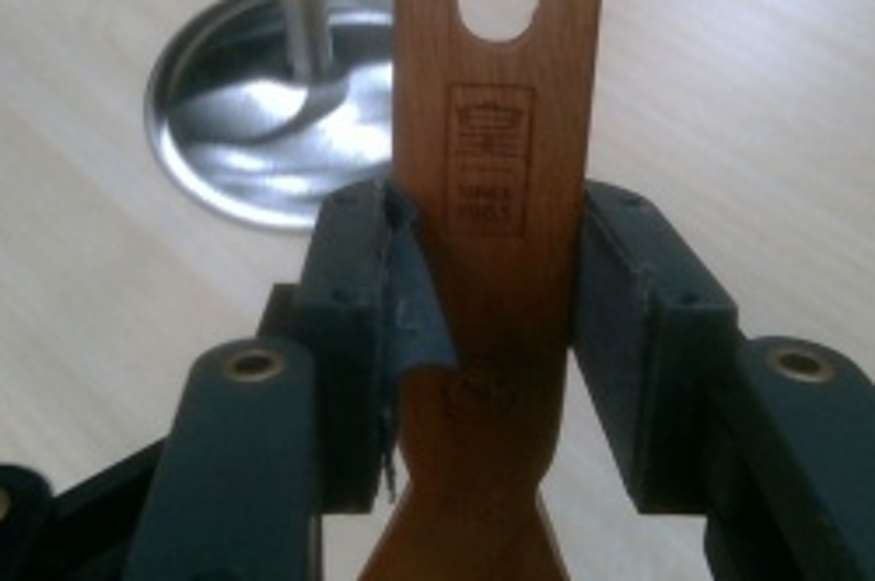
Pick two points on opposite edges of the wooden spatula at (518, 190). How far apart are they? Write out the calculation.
Real span ≈ 2.2 cm
Opposite edges: (401, 185), (583, 193)
Span in pixels = √((583 − 401)² + (193 − 185)²) = 182 px
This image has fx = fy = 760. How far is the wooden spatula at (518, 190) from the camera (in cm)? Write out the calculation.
Depth = focal length × real span / span in pixels = 760 × 2.2 / 182 = 9.2 cm
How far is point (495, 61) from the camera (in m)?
0.091
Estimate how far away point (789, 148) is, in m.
0.337
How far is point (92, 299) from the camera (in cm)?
28.6
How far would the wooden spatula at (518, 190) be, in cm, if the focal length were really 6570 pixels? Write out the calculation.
Depth = focal length × real span / span in pixels = 6570 × 2.2 / 182 = 79.4 cm
